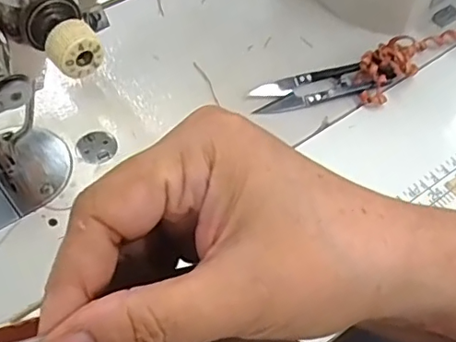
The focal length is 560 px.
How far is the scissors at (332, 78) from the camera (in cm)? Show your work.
Opposite edges: (253, 98), (416, 40)
Actual size parallel to the image plane ≈ 11.4 cm
Apparent size = √((416 − 253)² + (98 − 40)²) = 173 px
Distance = focal length × actual size ÷ apparent size = 560 × 11.4 ÷ 173 = 36.9 cm
